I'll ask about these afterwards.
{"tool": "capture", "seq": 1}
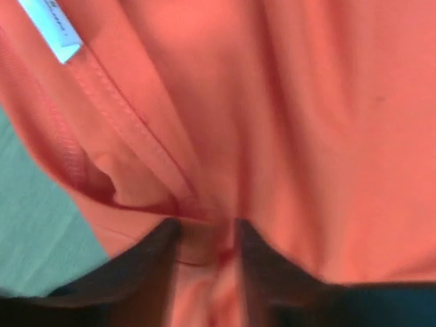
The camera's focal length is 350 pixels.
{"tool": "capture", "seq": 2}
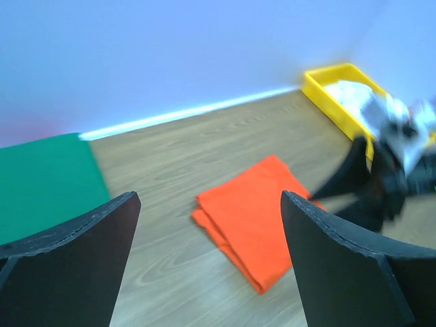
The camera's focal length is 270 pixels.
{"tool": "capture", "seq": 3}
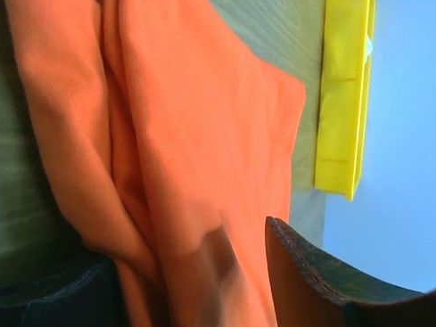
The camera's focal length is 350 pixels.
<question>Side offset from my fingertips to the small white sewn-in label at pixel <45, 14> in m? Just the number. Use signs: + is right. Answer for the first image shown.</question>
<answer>-0.056</answer>
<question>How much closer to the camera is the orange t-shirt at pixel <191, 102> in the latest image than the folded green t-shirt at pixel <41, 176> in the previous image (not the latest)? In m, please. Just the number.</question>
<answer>0.259</answer>
